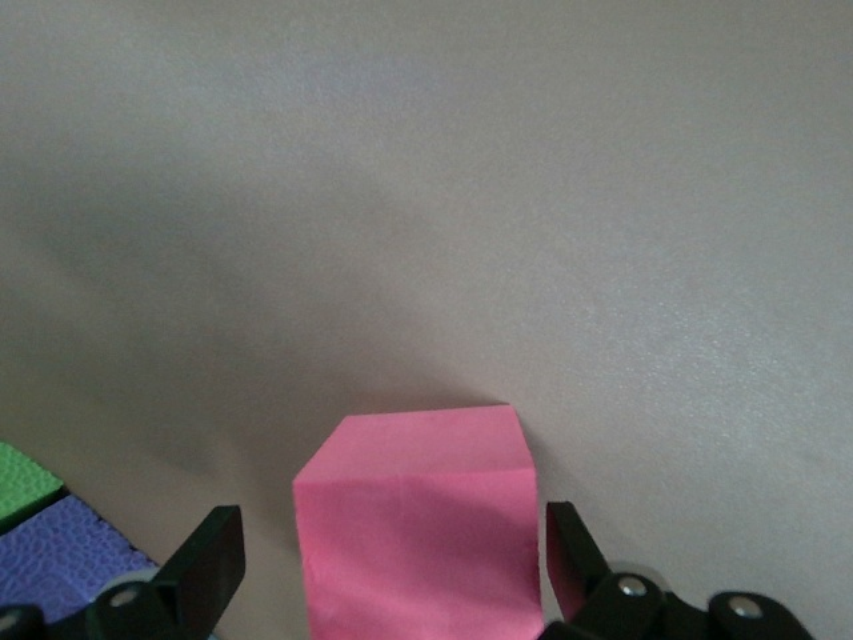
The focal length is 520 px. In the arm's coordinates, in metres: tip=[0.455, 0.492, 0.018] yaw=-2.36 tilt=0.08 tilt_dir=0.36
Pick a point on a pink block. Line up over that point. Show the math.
Pink block: pixel (416, 503)
Going straight down, the gripper lands at: (395, 509)
Gap right in the picture ~ 0.011 m
Gap up in the picture ~ 0.019 m
Picture right, in the arm's axes = (cos(yaw), sin(yaw)) = (cos(-2.36), sin(-2.36)) = (-0.710, -0.704)
Picture up, in the arm's axes = (-sin(yaw), cos(yaw)) = (0.704, -0.710)
Move = gap right * picture right + gap up * picture up = 0.011 * (-0.710, -0.704) + 0.019 * (0.704, -0.710) = (0.006, -0.021) m
Goal = tip + move = (0.455, 0.492) + (0.006, -0.021) = (0.461, 0.471) m
Distance to move = sqrt(0.006**2 + (-0.021)**2) = 0.022 m
Lined up before moving (within 0.02 m)? 0.022 >= 0.02, so no
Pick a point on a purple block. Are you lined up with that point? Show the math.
Purple block: pixel (67, 552)
Going straight down, the gripper lands at: (395, 509)
Gap right in the picture ~ -0.110 m
Gap up in the picture ~ -0.017 m
Picture right, in the arm's axes = (cos(yaw), sin(yaw)) = (cos(-2.36), sin(-2.36)) = (-0.710, -0.704)
Picture up, in the arm's axes = (-sin(yaw), cos(yaw)) = (0.704, -0.710)
Move = gap right * picture right + gap up * picture up = -0.110 * (-0.710, -0.704) + (-0.017) * (0.704, -0.710) = (0.066, 0.090) m
Goal = tip + move = (0.455, 0.492) + (0.066, 0.090) = (0.521, 0.582) m
Distance to move = sqrt(0.066**2 + 0.090**2) = 0.112 m
Lined up (within 0.02 m)? 0.112 >= 0.02, so no
